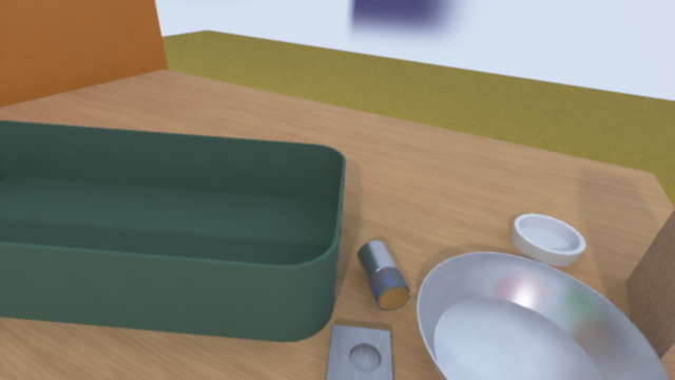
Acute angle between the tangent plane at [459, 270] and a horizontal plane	65°
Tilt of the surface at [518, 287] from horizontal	60°
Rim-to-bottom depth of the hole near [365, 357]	0.5 cm
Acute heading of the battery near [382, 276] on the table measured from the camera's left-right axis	76°
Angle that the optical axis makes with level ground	32°
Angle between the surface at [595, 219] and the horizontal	0°
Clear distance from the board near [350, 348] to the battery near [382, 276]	2.0 cm
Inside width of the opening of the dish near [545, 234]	5.1 cm
